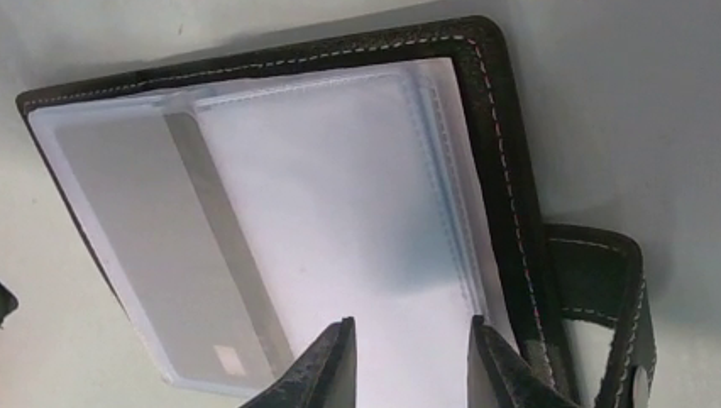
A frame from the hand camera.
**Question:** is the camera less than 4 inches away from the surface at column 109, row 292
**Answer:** nope

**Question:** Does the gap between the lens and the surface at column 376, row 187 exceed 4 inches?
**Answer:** yep

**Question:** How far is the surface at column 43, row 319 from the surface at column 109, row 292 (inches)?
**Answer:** 2.6

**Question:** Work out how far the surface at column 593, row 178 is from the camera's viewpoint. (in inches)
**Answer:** 5.0

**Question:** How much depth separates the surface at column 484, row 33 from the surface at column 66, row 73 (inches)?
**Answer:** 3.4

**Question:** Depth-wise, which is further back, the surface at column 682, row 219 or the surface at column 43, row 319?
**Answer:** surface at column 43, row 319

